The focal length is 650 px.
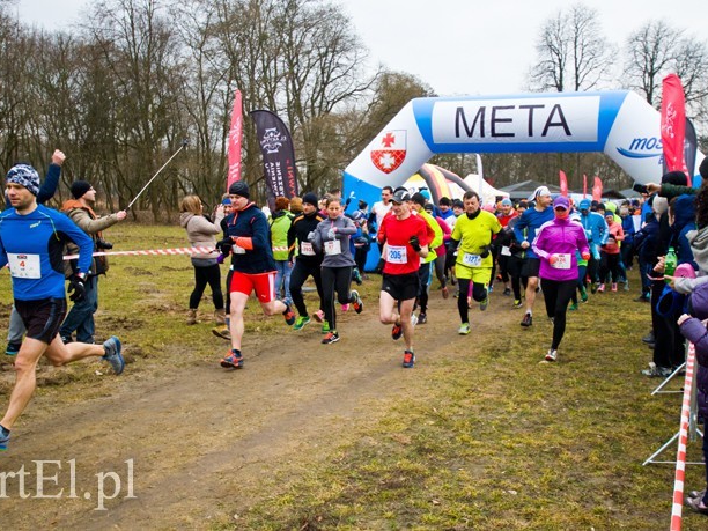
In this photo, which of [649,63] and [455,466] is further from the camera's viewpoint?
[649,63]

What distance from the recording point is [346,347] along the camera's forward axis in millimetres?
8459

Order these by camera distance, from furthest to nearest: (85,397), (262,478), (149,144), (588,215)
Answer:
1. (149,144)
2. (588,215)
3. (85,397)
4. (262,478)

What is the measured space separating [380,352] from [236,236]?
91.0 inches

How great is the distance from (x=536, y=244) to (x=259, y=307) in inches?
210

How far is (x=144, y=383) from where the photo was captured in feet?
22.3

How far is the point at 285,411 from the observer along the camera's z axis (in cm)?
581

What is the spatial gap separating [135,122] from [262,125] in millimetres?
25802

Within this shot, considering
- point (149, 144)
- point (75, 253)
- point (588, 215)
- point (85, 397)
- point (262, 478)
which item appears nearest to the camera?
point (262, 478)

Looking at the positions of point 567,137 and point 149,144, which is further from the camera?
point 149,144

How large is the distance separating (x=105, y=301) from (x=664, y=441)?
9.54 metres

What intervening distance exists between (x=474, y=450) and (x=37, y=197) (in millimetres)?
4081

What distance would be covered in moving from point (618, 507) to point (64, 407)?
15.5 feet

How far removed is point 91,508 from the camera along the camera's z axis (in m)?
3.98

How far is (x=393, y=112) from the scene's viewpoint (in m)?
38.3

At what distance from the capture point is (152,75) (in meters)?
36.3

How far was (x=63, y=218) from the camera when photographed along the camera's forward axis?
505cm

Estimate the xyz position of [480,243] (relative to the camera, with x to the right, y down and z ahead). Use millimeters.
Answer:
(1766, -306, 8992)

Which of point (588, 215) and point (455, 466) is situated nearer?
point (455, 466)

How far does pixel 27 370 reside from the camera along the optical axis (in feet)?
15.7

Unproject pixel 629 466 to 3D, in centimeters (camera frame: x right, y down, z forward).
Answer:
(196, 143, 456)

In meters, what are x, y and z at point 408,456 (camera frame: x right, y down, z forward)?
(0.40, 1.39, 4.72)

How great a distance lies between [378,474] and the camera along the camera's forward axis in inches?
173
